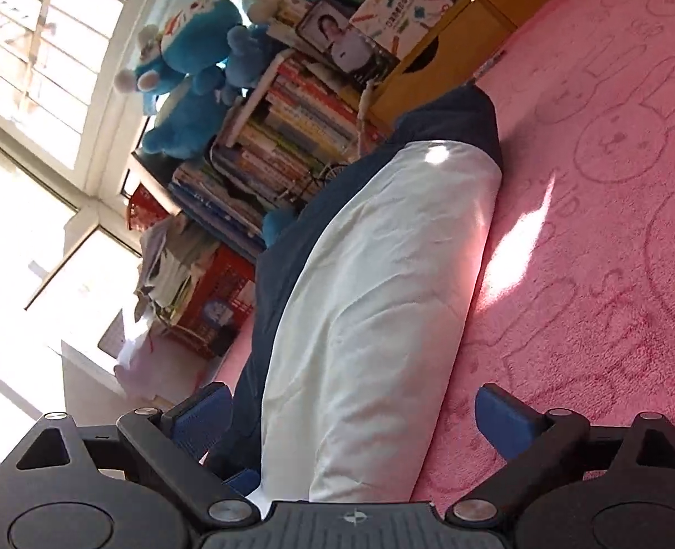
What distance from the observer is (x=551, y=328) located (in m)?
0.163

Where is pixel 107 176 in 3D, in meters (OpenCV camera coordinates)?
(-0.656, -0.283, 1.040)

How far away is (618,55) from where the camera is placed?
223mm

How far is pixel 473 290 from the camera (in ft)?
0.768

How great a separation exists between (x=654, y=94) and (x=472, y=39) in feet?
1.247

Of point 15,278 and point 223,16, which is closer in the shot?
point 223,16

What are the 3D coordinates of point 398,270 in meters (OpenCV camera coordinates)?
(0.033, -0.002, 0.225)

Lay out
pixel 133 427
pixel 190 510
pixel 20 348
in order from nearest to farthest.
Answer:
pixel 190 510
pixel 133 427
pixel 20 348

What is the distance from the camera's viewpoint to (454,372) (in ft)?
0.673

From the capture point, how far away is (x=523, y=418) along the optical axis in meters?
0.098

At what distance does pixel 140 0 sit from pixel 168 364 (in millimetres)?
859

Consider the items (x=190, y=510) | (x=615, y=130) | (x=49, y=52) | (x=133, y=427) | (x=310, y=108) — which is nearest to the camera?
(x=190, y=510)

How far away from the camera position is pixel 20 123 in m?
0.954

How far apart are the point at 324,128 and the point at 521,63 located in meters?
0.363

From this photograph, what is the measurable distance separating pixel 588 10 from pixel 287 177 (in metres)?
0.555

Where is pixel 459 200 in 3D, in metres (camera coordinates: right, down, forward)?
(0.074, -0.045, 0.244)

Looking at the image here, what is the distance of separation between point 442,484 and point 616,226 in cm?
14.0

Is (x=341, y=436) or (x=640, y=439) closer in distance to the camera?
(x=640, y=439)

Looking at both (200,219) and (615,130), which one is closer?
(615,130)

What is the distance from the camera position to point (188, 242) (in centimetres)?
79.6

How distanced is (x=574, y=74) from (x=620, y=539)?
13.47 inches

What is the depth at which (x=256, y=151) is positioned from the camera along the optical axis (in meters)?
0.716

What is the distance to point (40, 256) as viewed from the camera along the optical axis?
92.4 cm
